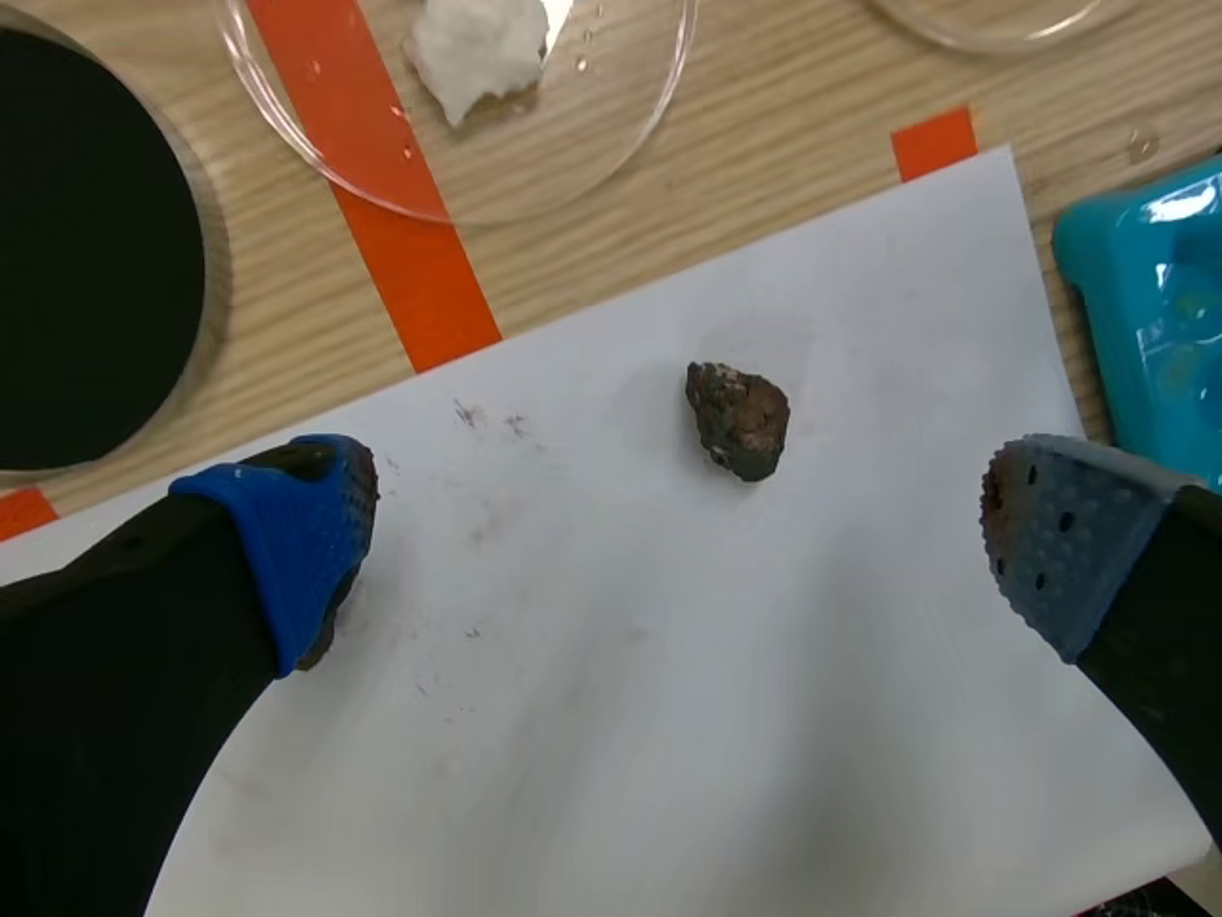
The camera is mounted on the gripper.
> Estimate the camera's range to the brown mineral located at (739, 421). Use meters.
around 0.148 m
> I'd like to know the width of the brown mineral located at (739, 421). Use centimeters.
around 1.8 cm
